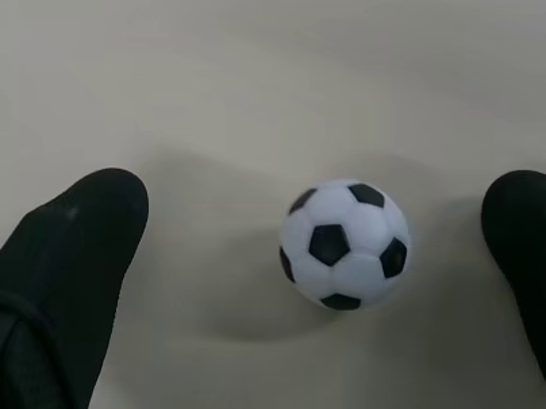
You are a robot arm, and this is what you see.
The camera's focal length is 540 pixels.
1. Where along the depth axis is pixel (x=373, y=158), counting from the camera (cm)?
11.2 centimetres
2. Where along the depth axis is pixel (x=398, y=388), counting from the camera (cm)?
8.9 centimetres
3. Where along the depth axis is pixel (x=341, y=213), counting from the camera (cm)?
8.3 centimetres
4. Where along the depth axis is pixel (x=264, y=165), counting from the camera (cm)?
11.3 centimetres
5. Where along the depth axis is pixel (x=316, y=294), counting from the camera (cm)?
8.5 centimetres
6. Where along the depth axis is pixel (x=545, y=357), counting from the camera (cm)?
7.8 centimetres
